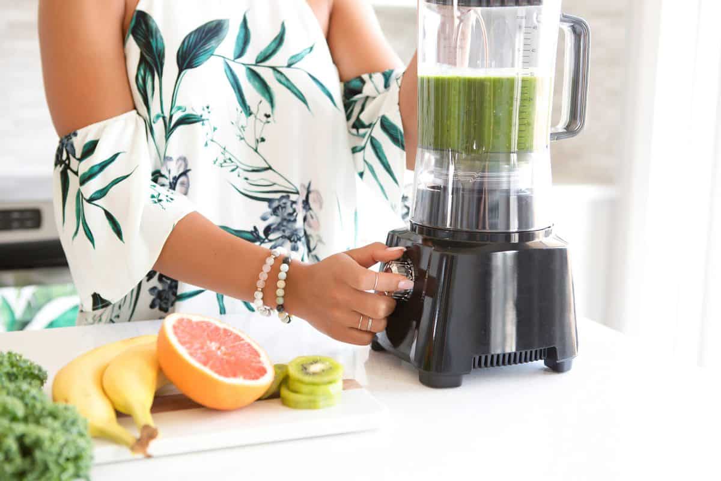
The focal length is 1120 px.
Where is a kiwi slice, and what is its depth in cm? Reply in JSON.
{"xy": [306, 398], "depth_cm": 97.9}
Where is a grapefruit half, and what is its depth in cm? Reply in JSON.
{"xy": [212, 362], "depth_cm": 97.4}
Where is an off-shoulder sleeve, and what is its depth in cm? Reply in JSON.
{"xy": [111, 207], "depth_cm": 119.7}
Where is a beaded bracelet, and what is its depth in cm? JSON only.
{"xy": [282, 291], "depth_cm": 114.8}
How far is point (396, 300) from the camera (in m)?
1.113
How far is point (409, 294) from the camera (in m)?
1.099
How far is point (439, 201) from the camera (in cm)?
110.9
